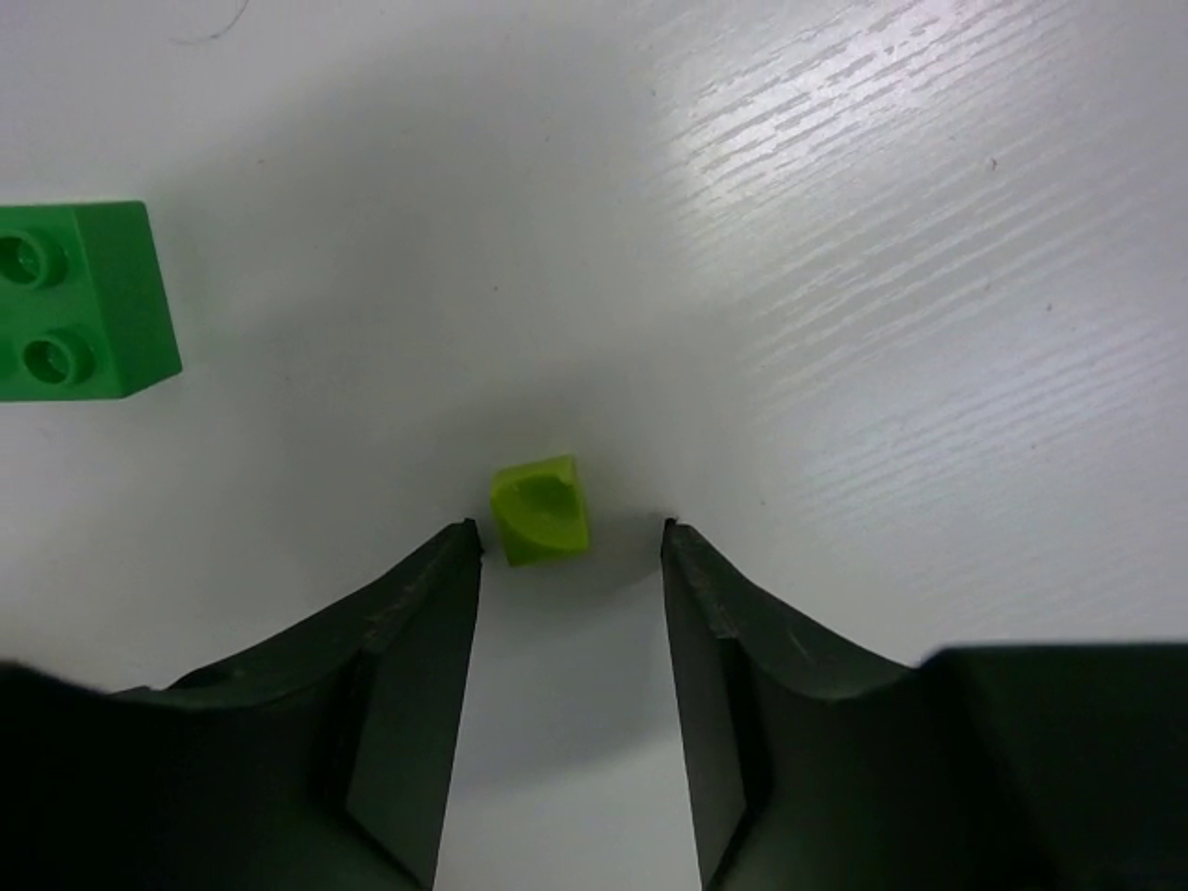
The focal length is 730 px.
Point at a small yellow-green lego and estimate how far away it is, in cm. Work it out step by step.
Position in the image: (539, 505)
Opposite edges: (529, 465), (549, 559)
Apparent size = √((549 - 529)² + (559 - 465)²) = 96 px
True size ≈ 1.9 cm
Distance = focal length × true size / apparent size = 730 × 1.9 / 96 = 14.4 cm
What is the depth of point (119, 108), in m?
0.122
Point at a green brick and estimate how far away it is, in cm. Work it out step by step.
Position in the image: (84, 310)
Opposite edges: (90, 205), (90, 398)
Apparent size = 398 - 205 = 193 px
True size ≈ 3.2 cm
Distance = focal length × true size / apparent size = 730 × 3.2 / 193 = 12.1 cm
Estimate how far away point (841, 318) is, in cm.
13.5
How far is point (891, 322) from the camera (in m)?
0.136
